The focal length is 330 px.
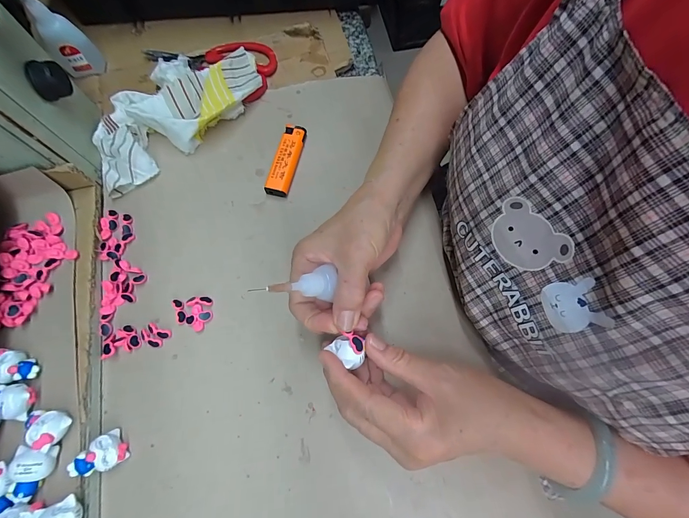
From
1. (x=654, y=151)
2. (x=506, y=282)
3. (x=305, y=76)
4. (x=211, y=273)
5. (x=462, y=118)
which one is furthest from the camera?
(x=305, y=76)

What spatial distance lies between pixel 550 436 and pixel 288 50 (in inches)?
18.37

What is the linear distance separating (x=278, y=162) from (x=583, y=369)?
306 millimetres

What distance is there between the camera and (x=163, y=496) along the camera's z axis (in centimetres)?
26.0

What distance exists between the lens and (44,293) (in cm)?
29.3

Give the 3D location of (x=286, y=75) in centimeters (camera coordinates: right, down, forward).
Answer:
(-7.0, -22.0, 39.1)

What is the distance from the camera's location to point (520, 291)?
0.758 ft

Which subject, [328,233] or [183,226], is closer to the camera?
[328,233]

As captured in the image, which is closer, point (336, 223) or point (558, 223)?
point (558, 223)

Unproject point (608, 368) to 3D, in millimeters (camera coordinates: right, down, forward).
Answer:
(154, 64, 191)

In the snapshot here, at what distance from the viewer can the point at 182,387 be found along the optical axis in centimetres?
28.5

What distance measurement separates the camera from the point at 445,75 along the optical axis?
31.4 centimetres

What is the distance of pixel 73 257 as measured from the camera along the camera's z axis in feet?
0.997

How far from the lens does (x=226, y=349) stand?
11.47 inches

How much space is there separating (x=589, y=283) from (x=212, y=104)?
1.199 feet

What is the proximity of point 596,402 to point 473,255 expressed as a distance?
0.122 meters

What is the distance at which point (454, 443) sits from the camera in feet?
0.651

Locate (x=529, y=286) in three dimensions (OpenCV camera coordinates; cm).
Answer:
(12.7, 1.9, 22.5)

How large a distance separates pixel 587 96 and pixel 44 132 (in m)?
0.413

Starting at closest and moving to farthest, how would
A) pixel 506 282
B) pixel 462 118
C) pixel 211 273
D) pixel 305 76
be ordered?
pixel 506 282 < pixel 462 118 < pixel 211 273 < pixel 305 76

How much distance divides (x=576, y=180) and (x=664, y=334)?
93mm

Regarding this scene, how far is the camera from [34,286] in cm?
29.1

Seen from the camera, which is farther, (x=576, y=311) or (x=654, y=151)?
(x=576, y=311)
